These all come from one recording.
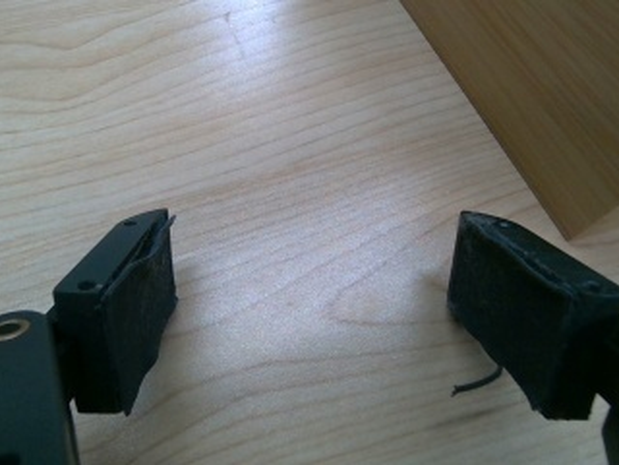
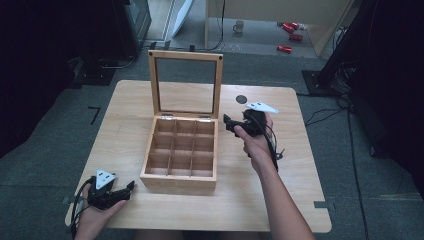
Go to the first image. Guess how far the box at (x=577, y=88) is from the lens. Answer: 0.114 m
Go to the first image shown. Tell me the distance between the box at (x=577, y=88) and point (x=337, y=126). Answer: 0.064 m
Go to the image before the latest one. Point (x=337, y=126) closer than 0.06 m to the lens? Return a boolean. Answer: False
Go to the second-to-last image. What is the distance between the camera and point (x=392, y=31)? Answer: 0.159 m
